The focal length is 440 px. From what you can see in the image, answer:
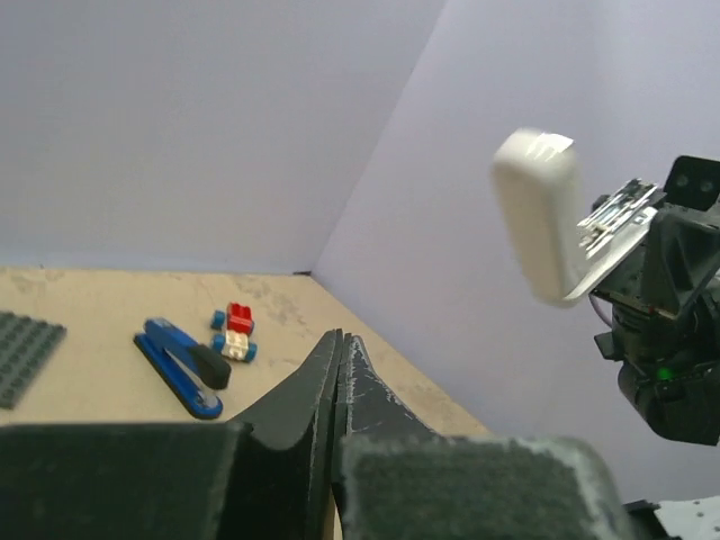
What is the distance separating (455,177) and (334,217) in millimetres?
300

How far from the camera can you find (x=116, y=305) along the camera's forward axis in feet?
1.951

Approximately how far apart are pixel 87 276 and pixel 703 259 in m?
0.712

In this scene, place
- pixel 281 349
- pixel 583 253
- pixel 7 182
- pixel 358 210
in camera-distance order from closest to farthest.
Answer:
pixel 583 253
pixel 7 182
pixel 281 349
pixel 358 210

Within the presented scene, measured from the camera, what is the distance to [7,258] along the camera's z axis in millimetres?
567

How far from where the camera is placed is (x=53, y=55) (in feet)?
1.643

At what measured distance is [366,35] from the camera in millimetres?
818

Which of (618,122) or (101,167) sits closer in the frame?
(101,167)

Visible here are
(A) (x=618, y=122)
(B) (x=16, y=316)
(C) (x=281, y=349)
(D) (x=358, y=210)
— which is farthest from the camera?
(D) (x=358, y=210)

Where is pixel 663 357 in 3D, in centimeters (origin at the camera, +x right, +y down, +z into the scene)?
(26.3, 7.4, 38.6)

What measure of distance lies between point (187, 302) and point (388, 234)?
1.536ft

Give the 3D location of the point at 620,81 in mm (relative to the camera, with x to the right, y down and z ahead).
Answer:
(435, -330, 745)

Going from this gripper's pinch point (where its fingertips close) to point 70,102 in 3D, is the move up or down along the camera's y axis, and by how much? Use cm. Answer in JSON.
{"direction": "up", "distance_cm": 23.6}

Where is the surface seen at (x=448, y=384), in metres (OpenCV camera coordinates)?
(0.164, 0.224, 0.887)

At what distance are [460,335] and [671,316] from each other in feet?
1.936

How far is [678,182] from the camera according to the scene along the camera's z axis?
360 mm

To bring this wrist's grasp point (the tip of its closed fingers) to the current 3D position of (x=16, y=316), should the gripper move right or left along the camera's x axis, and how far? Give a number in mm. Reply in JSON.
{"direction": "left", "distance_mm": 379}

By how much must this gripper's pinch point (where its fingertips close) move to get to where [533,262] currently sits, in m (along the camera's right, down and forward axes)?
(0.086, -0.030, 0.056)

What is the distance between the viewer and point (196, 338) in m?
0.619

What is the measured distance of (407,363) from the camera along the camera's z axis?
35.18 inches

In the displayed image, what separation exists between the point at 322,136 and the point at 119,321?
51.1 centimetres

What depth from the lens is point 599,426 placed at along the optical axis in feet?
2.438

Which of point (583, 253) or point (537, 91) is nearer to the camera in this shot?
point (583, 253)

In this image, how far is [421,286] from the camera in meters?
0.938

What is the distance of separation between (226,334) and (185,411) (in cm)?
14.0

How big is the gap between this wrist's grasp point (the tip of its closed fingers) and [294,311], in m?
0.710

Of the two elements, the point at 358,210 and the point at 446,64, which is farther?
the point at 358,210
